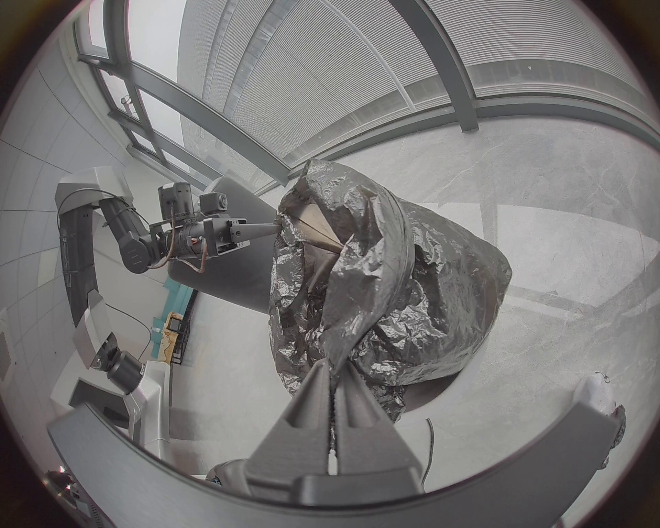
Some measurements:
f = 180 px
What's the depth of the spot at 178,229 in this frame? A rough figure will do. 0.23 m
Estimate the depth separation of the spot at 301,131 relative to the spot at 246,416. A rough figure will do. 0.41 m
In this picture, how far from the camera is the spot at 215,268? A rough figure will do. 0.35 m
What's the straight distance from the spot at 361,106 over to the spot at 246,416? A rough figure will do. 1.54 m
